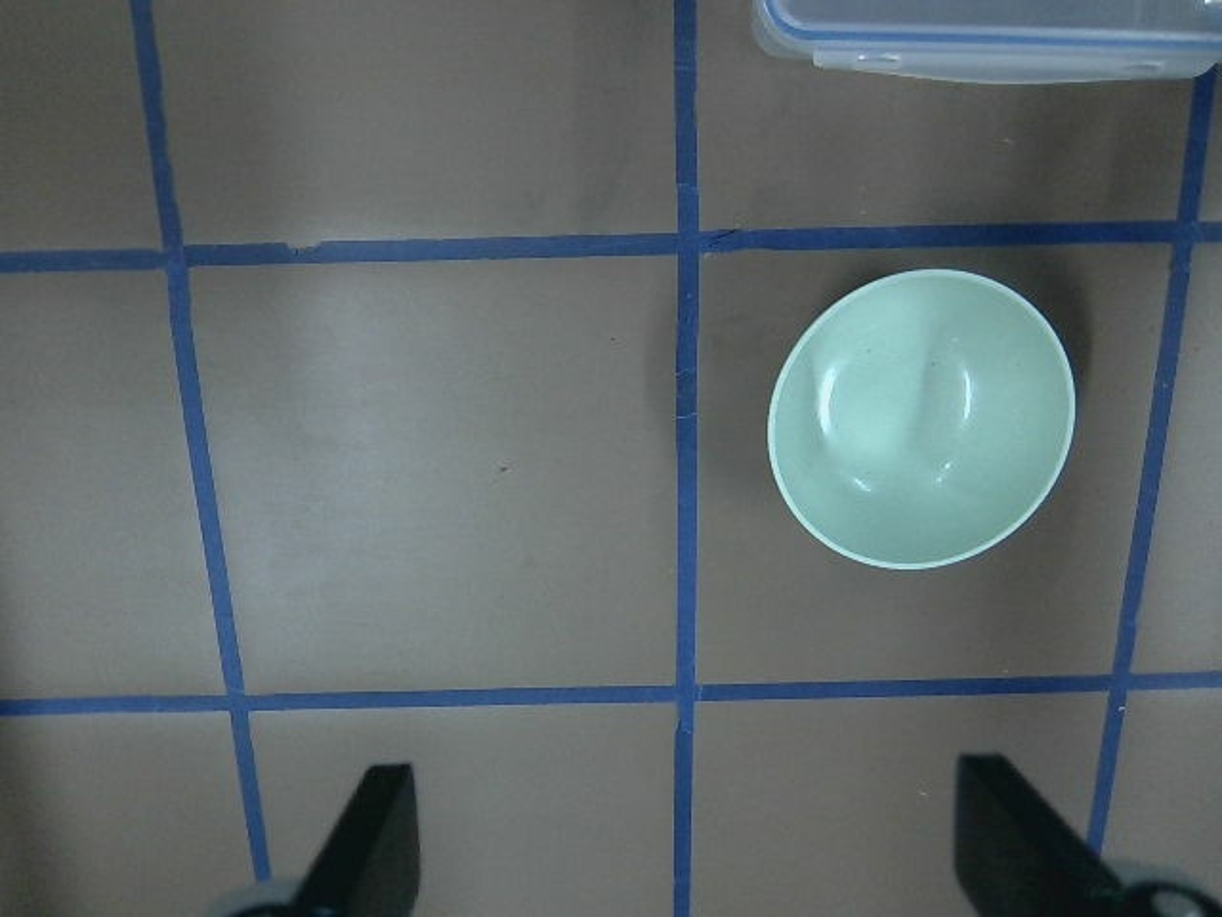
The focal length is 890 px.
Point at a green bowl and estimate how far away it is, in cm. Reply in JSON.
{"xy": [923, 409], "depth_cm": 44.2}
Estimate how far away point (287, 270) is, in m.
0.425
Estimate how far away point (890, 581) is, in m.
0.470
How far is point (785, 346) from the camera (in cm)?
43.8
